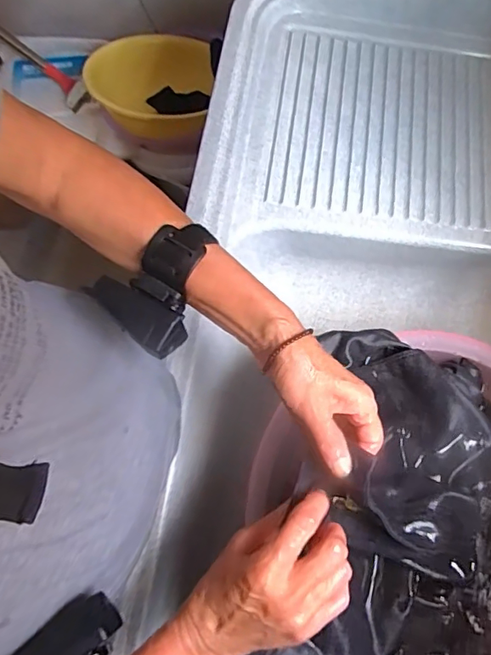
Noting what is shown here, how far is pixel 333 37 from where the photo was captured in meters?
0.656

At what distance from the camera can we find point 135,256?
0.389 metres

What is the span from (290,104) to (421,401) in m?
0.412

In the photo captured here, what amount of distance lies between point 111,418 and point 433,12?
0.653 meters

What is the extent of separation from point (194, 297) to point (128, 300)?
0.149 feet

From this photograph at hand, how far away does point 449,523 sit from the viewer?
1.406 feet

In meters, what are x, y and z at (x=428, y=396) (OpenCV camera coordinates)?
(0.191, 0.069, 0.484)

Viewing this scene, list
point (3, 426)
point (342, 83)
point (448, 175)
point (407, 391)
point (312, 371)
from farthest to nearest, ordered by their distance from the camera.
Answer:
point (342, 83)
point (448, 175)
point (407, 391)
point (312, 371)
point (3, 426)

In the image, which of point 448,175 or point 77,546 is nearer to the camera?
point 77,546

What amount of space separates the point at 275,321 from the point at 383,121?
0.400 m

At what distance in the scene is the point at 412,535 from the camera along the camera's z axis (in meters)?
0.413

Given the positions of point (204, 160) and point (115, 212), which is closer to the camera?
point (115, 212)

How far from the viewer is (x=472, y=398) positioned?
1.567 feet

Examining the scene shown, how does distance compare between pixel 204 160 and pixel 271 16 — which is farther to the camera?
pixel 271 16

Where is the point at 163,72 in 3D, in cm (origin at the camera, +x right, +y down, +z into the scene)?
(-15.4, -53.9, 107.2)

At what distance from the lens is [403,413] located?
0.493 meters

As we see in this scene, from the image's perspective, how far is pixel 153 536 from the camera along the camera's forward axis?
1.573 feet

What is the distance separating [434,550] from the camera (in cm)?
43.0

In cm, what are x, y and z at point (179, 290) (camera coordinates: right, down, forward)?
(-4.1, -2.9, 38.4)

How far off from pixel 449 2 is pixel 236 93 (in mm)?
322

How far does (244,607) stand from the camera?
33.8 centimetres

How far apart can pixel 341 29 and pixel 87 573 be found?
690 mm

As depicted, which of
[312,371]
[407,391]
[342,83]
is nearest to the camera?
[312,371]
